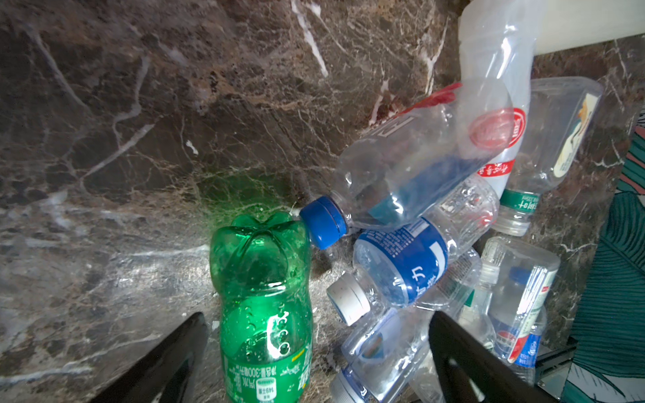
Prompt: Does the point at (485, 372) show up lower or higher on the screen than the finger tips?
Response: The point at (485, 372) is lower in the picture.

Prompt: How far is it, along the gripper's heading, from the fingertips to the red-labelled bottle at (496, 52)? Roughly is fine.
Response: It's 15 centimetres.

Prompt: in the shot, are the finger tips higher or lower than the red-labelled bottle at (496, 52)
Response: In the shot, the finger tips appear lower than the red-labelled bottle at (496, 52).

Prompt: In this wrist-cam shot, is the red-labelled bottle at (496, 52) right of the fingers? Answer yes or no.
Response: Yes.

